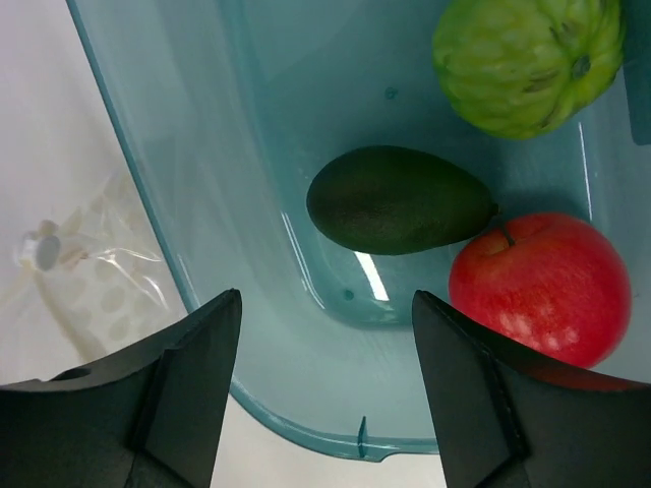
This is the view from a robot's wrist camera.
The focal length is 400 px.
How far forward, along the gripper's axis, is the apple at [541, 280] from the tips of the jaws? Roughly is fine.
16 millimetres

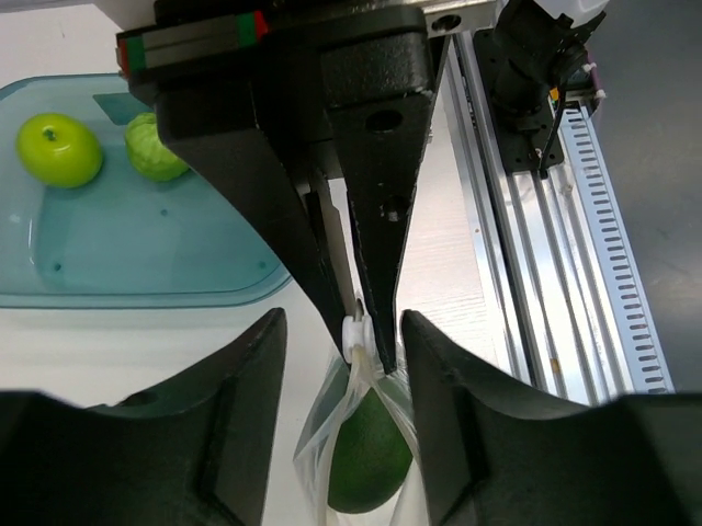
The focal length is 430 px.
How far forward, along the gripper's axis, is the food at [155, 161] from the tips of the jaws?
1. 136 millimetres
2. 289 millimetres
2.

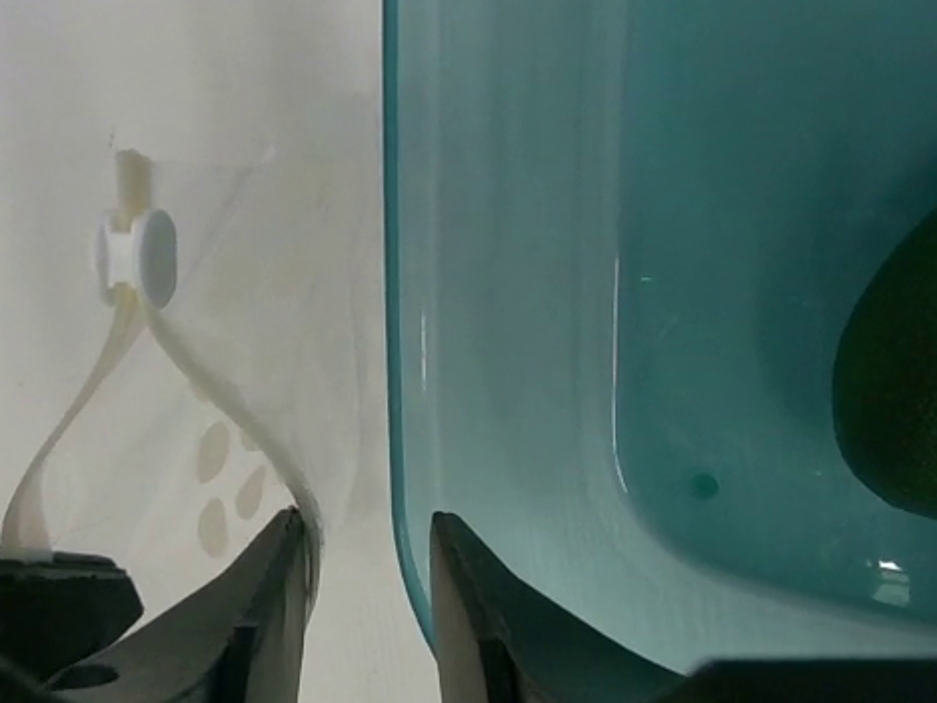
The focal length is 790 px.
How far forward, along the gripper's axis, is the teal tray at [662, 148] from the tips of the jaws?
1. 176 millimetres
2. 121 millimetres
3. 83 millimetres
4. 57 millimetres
2.

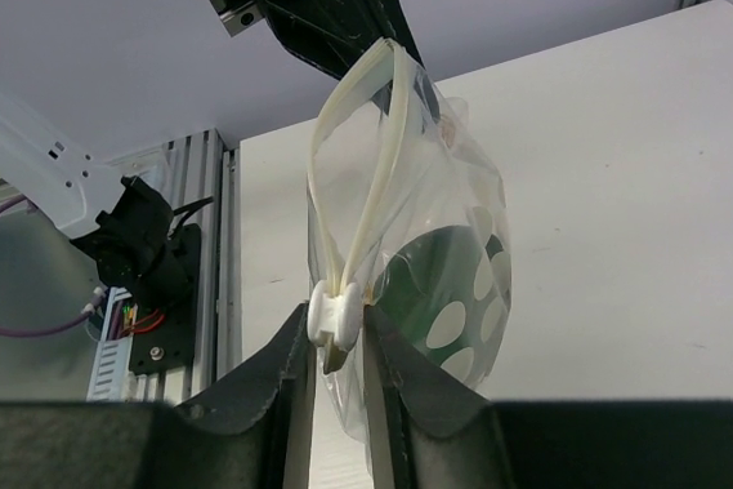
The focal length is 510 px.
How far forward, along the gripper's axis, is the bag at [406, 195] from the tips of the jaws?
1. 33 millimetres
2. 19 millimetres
1.

